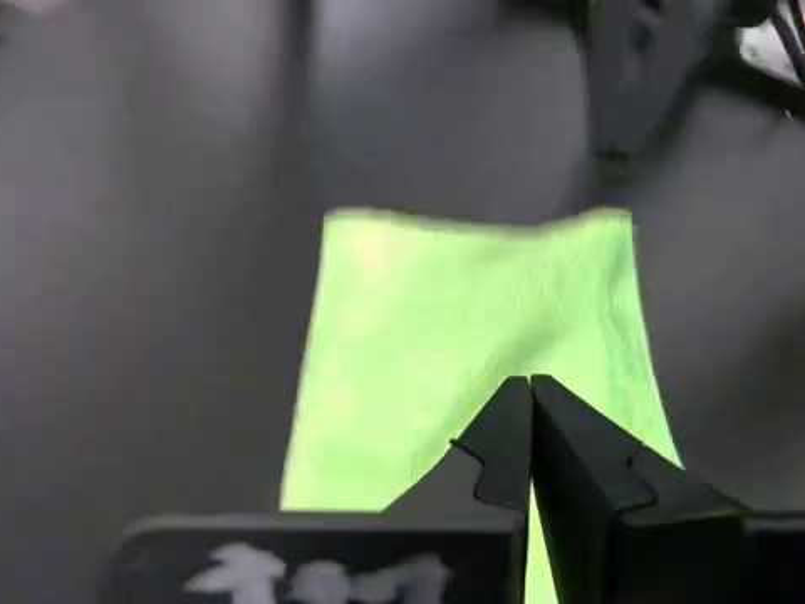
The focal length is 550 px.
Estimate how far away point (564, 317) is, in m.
0.260
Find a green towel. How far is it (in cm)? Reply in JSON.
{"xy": [462, 304], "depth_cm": 25.3}
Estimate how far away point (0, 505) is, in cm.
17.3
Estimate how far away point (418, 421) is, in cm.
22.0
